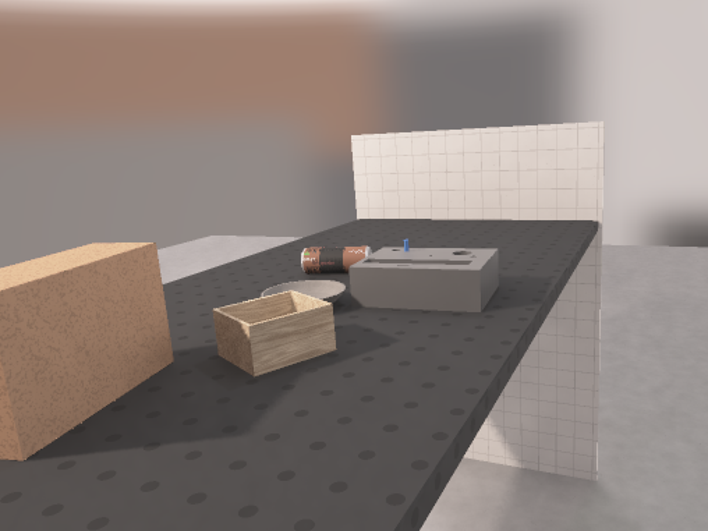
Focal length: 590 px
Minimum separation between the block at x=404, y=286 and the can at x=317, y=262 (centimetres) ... 6.8
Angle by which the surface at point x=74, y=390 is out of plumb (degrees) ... 0
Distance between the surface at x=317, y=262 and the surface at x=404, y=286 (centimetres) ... 30.0
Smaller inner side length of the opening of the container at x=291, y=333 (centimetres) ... 9.3
